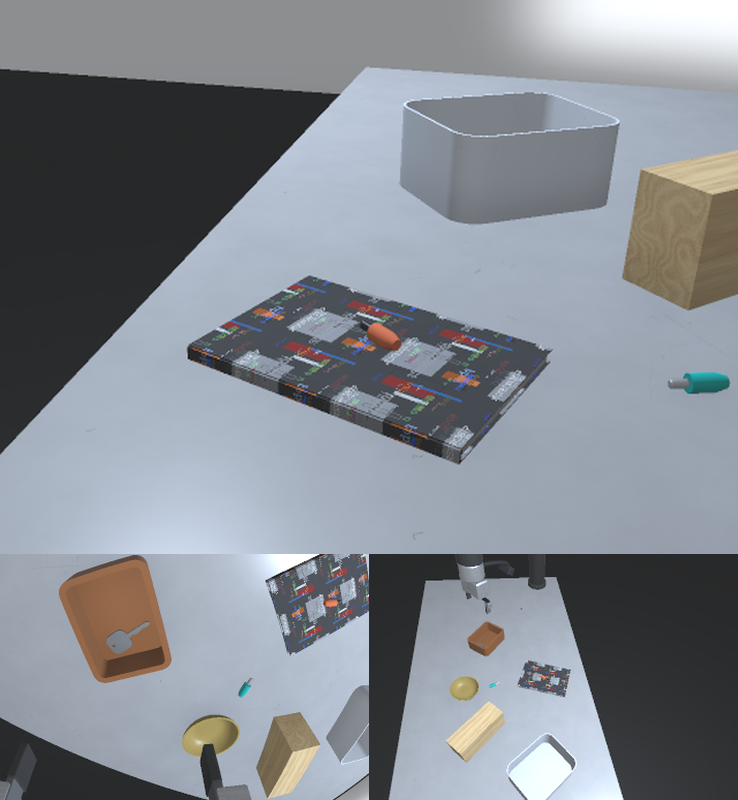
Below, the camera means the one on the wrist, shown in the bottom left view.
end effector approach distance the bowl (meters) = 0.199
the block sideways distance from gripper (meters) = right by 0.249
the book ahead of fingertips along the tool axis (meters) = 0.191
